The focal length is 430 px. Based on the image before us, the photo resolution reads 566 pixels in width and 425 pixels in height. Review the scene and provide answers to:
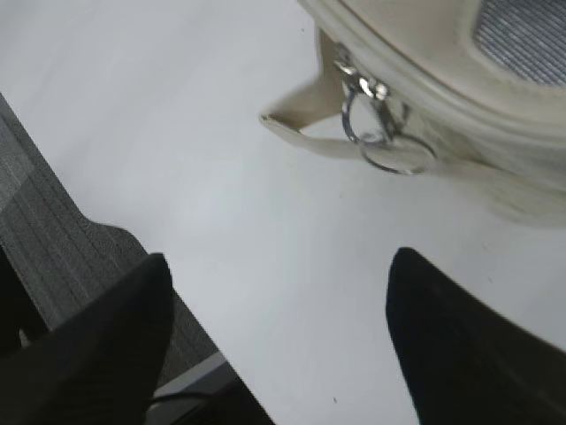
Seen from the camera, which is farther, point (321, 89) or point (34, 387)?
point (321, 89)

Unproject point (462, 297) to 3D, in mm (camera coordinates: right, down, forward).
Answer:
(37, 21, 91)

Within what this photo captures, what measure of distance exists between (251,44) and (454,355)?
276 mm

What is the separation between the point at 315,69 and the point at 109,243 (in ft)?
3.738

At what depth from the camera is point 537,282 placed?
206 millimetres

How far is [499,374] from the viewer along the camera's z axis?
0.066 m

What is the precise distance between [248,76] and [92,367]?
0.859 ft

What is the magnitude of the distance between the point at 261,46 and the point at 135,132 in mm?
123

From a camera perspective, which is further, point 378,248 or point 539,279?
point 378,248

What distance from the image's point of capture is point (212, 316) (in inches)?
11.09

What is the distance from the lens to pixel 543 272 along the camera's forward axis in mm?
206

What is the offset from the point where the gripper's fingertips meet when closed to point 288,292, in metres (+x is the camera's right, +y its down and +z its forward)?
(0.003, 0.032, 0.140)

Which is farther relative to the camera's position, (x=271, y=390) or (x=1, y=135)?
(x=1, y=135)

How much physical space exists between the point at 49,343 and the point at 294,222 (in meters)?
0.198

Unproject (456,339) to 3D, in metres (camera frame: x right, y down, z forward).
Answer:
(0.031, 0.026, 0.080)

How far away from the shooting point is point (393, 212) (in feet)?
0.798

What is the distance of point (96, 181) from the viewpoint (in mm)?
356

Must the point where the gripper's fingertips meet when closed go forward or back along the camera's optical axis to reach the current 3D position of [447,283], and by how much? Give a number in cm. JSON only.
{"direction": "back", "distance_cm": 2.4}

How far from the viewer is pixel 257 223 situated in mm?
281

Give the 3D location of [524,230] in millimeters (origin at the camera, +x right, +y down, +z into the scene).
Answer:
(117, 17, 213)

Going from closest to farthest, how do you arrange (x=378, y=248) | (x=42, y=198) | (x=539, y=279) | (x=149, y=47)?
(x=539, y=279) → (x=378, y=248) → (x=149, y=47) → (x=42, y=198)

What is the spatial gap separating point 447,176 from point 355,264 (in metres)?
0.070

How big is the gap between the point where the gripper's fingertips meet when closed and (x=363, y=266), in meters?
0.132

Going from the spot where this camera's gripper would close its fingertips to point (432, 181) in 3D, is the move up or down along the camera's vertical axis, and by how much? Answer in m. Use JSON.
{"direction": "up", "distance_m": 0.033}

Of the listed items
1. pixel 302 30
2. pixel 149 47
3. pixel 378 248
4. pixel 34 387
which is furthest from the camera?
pixel 149 47

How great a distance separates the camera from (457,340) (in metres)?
0.079

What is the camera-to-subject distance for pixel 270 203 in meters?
0.280
